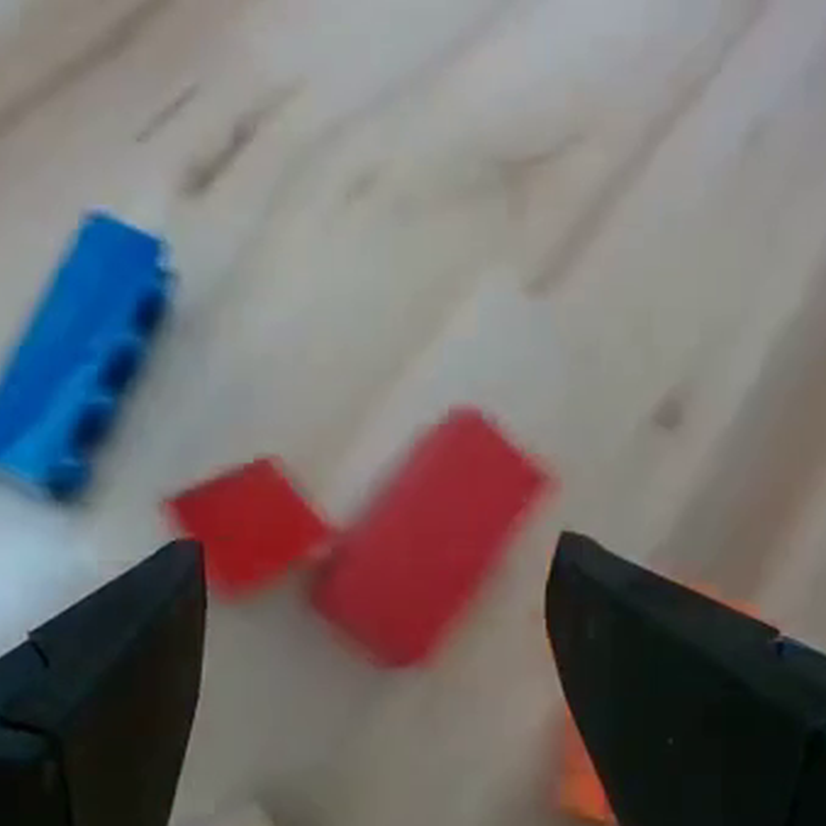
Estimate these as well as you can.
Coming at the smooth red block at (425, 544) from the same side as the blue studded block at (79, 356): is that the right or left in the camera image? Answer: left
Using only one horizontal arrow key, which one, left or right, walks a crosshair from the smooth red block at (425, 544) onto the blue studded block at (79, 356)? Answer: left
If rows were numbered upward starting from the bottom edge, which of the blue studded block at (79, 356) or the smooth red block at (425, 544) would be in a lower-numbered row? Answer: the smooth red block
